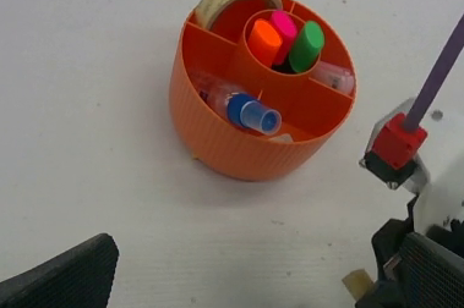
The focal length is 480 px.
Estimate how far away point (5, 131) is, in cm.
38.1
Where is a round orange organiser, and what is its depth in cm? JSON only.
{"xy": [213, 49], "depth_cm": 37.7}
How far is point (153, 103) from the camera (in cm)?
43.6
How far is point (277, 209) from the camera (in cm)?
43.6
